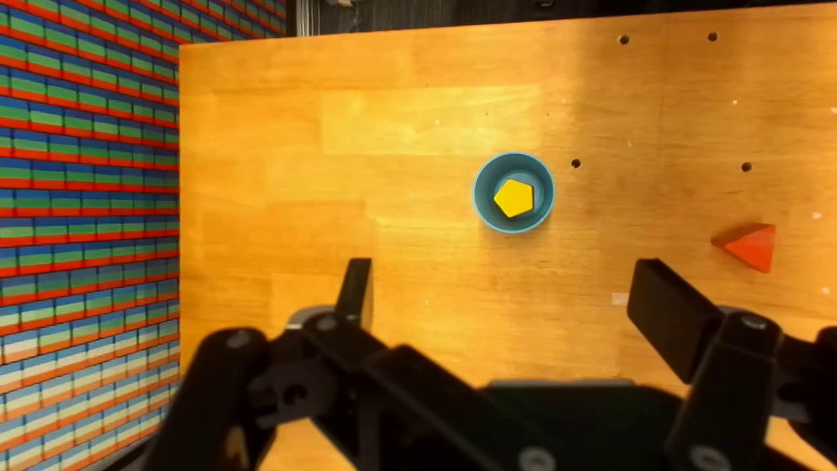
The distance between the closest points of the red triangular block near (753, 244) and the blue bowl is 6.2 inches.
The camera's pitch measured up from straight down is 17°.
